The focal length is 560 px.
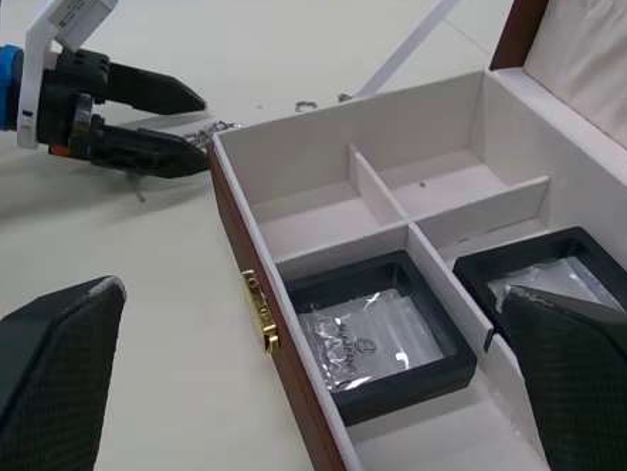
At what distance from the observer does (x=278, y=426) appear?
9.11 inches

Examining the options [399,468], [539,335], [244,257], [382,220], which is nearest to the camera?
[539,335]

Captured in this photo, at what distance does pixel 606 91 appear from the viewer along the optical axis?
0.279 meters

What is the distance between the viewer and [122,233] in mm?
320

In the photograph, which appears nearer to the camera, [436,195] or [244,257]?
[244,257]

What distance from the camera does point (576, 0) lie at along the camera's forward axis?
291 millimetres

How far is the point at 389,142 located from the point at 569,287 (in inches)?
4.90

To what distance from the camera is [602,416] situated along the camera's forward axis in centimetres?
7.7

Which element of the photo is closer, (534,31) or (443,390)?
(443,390)

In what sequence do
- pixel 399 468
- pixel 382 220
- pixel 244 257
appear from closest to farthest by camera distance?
pixel 399 468 → pixel 244 257 → pixel 382 220

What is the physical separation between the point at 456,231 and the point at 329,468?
5.96 inches

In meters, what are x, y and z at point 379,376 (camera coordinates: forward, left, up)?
(0.235, -0.028, -0.060)

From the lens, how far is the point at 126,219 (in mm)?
329

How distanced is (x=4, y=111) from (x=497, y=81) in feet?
0.937

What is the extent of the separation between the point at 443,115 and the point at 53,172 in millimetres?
255

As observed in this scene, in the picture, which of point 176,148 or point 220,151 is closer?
point 220,151

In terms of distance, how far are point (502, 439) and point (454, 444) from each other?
19 mm

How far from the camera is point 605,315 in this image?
8.3cm

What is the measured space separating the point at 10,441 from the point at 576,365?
75 mm

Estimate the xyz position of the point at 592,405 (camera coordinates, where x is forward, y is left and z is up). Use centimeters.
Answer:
(7.9, -3.9, -2.4)

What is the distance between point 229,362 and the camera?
0.835 ft

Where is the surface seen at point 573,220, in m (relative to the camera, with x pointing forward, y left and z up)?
(0.281, -0.127, 0.007)

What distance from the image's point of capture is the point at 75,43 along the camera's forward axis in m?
0.310
